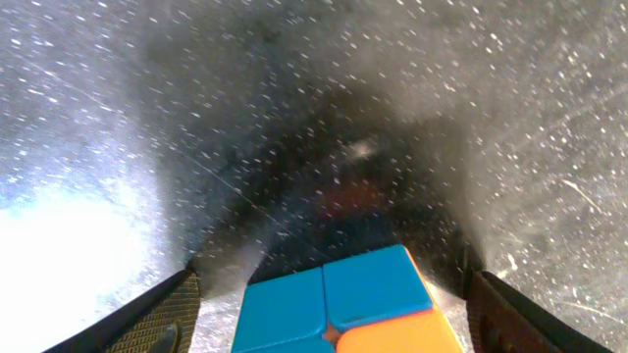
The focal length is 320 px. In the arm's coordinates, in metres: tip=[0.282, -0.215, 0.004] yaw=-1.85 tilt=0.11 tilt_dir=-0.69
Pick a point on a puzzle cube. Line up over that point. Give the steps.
Puzzle cube: at (342, 304)
Going straight down, the gripper lands at: (313, 278)
Error right in the picture: about 0.007 m
Error up in the picture: about 0.006 m (measured in the arm's xy plane; from this camera angle, the point appears below the landing spot)
Picture right, in the arm's axes = (cos(yaw), sin(yaw)) = (cos(-1.85), sin(-1.85)) = (-0.276, -0.961)
Picture up, in the arm's axes = (-sin(yaw), cos(yaw)) = (0.961, -0.276)
Move = error right * picture right + error up * picture up = 0.007 * (-0.276, -0.961) + 0.006 * (0.961, -0.276) = (0.004, -0.008) m
Target = tip + move = (0.282, -0.215) + (0.004, -0.008) = (0.286, -0.223) m
Length of the move = sqrt(0.004^2 + (-0.008)^2) = 0.009 m
Lined up already (within 0.02 m)? 0.009 < 0.02, so yes
